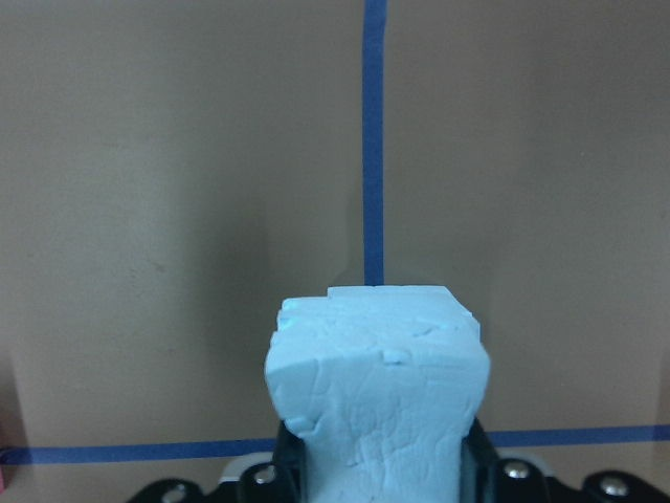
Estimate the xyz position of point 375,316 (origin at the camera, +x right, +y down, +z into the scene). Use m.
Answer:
(0.012, 0.020, 0.153)

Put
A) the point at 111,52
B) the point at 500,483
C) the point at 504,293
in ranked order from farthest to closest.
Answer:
the point at 504,293, the point at 111,52, the point at 500,483

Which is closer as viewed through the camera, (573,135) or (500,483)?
(500,483)

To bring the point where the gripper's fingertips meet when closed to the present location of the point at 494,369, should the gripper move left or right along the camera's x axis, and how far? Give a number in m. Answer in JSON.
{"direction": "right", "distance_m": 0.072}

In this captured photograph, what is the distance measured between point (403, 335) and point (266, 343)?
0.433 ft

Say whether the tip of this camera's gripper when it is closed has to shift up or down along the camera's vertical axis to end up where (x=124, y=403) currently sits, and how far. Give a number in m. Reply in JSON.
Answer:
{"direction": "down", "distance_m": 0.023}

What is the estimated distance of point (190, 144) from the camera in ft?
0.770

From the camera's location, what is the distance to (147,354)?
255mm

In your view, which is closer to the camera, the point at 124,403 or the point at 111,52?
the point at 111,52

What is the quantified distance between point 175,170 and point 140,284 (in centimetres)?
6.1

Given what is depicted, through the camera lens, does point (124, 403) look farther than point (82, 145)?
Yes

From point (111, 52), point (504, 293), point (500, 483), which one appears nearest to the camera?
point (500, 483)

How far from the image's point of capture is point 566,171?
0.789 ft

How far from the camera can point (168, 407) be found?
10.29 inches

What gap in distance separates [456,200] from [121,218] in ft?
0.547

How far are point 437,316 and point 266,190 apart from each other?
0.396 ft

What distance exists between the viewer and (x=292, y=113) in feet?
0.763

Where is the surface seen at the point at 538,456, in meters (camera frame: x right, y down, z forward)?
(0.113, 0.114, 0.273)

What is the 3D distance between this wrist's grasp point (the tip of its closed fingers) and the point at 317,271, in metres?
0.103

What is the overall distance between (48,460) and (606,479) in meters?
0.278

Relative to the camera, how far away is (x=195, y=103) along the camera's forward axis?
231 millimetres

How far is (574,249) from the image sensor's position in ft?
0.816

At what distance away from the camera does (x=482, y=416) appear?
266 millimetres

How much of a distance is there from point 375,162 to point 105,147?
0.131 meters

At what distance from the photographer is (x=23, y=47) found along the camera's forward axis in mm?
225

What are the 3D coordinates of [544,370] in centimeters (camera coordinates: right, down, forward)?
(11.2, 6.3, 26.2)

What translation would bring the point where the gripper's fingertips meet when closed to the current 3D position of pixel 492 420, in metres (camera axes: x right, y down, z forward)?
(0.073, 0.035, 0.107)
